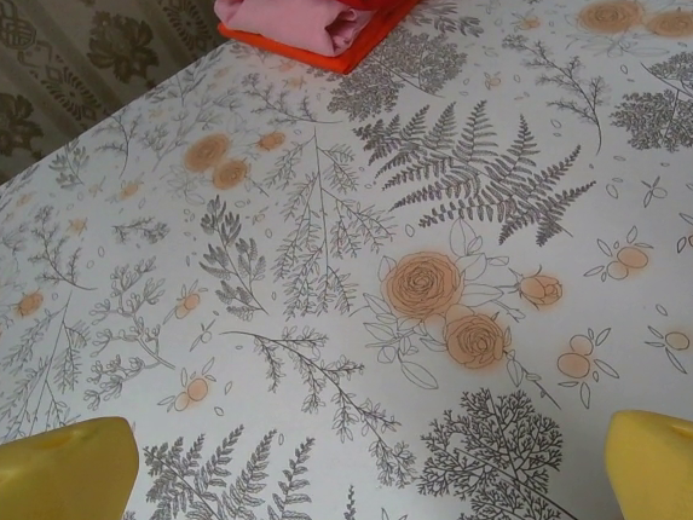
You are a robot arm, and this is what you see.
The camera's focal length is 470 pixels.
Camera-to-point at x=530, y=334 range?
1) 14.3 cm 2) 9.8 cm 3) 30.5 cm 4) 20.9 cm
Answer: 4
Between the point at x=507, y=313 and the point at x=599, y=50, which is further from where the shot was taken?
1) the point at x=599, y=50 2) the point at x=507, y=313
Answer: 1
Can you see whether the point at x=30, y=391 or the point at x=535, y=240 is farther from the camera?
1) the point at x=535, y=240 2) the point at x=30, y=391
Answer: 2
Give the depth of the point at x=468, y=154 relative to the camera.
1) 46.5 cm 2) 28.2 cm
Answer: 2
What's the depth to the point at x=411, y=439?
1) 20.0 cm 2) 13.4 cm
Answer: 1
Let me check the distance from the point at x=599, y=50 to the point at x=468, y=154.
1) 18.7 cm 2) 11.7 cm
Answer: 2
